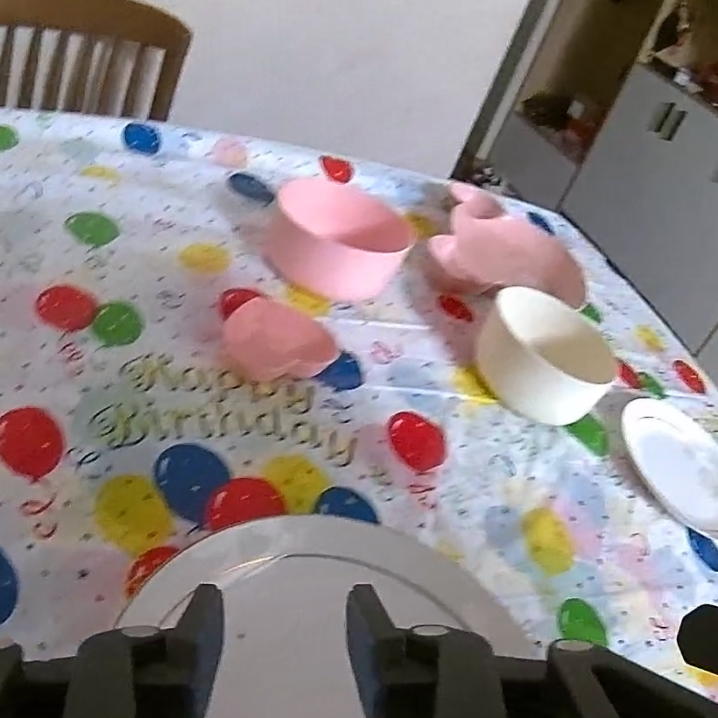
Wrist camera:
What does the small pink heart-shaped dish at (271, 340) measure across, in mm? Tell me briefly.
The true width of the small pink heart-shaped dish at (271, 340) is 66 millimetres.
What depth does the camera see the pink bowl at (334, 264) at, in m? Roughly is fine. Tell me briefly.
The camera sees the pink bowl at (334, 264) at a depth of 0.46 metres.
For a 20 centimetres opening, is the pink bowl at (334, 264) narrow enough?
yes
